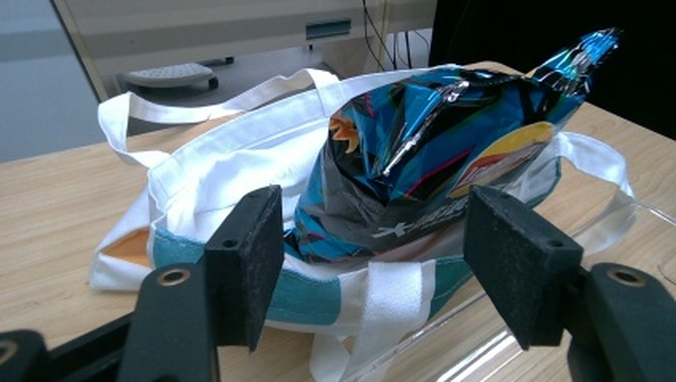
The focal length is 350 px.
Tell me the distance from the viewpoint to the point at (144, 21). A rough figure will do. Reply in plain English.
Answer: 1146mm.
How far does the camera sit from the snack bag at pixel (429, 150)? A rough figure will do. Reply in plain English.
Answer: Estimated at 151mm.
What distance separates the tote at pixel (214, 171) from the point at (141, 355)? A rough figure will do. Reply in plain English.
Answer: It's about 255mm.
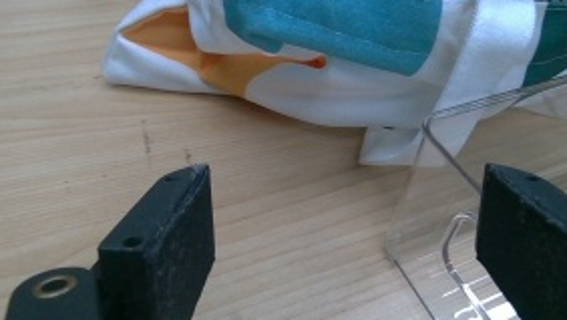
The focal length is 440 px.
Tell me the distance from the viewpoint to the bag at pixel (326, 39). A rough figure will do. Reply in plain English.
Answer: 180mm.
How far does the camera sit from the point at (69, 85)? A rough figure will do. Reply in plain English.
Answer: Estimated at 293mm.
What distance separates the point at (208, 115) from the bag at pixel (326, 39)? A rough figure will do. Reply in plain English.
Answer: It's about 120mm.
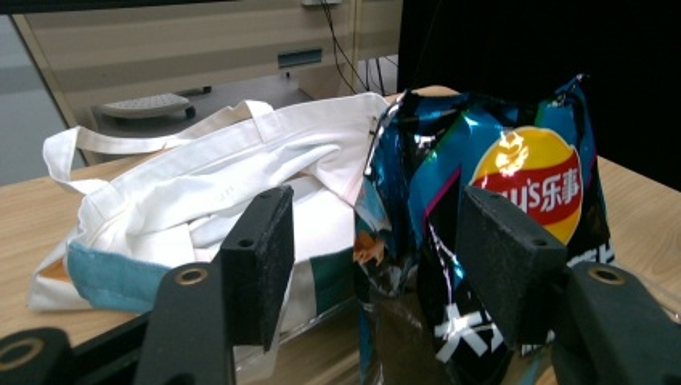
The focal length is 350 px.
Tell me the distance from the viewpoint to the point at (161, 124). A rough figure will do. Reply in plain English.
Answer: 1772mm.
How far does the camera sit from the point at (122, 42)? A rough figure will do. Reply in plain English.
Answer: Estimated at 1173mm.
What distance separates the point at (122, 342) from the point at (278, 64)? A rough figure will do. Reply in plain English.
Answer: It's about 1549mm.
